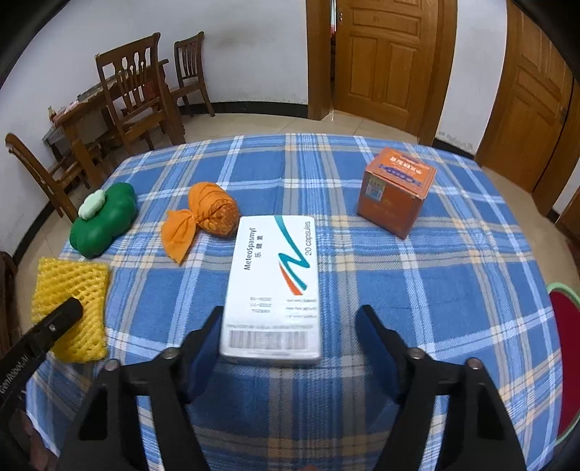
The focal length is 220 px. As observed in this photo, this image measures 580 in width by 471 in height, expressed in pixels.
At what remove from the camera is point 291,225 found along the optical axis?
13.7cm

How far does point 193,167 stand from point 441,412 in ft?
1.020

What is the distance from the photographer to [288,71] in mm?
1276

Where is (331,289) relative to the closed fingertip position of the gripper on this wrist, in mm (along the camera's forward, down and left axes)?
(4, -13, -24)

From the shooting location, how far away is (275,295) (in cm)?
11.1

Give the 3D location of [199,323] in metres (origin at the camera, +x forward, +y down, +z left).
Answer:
(0.123, 0.044, 0.055)

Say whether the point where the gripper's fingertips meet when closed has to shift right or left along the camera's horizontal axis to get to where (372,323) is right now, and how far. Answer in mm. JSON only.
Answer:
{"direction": "right", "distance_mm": 36}

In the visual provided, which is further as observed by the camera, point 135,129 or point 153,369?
point 135,129

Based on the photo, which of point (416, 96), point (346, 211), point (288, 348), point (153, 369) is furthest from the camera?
point (416, 96)

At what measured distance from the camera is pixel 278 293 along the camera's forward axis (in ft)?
0.367

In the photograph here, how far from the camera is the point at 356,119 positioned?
5.081 ft

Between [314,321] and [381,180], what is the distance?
0.097 metres

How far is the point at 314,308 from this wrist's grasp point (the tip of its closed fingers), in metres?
0.026

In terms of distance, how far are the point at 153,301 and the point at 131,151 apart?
50.39 inches

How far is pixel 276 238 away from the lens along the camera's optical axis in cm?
13.2

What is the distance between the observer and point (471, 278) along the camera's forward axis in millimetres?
127

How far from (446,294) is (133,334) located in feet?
0.709

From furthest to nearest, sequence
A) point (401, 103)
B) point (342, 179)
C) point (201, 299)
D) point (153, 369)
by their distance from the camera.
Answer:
point (401, 103), point (342, 179), point (201, 299), point (153, 369)

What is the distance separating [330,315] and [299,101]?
1826mm

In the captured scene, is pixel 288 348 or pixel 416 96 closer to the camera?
pixel 288 348

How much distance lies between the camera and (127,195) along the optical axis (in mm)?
178

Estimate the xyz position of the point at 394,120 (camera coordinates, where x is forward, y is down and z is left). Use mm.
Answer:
(1433, -1064, -838)

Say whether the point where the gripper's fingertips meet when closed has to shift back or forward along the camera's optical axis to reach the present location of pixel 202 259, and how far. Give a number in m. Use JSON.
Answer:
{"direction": "forward", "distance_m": 0.020}

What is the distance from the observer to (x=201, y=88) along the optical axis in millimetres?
1484

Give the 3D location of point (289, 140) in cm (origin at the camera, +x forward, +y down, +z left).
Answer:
(24.4, -13.4, 0.1)

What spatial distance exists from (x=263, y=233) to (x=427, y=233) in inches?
5.03
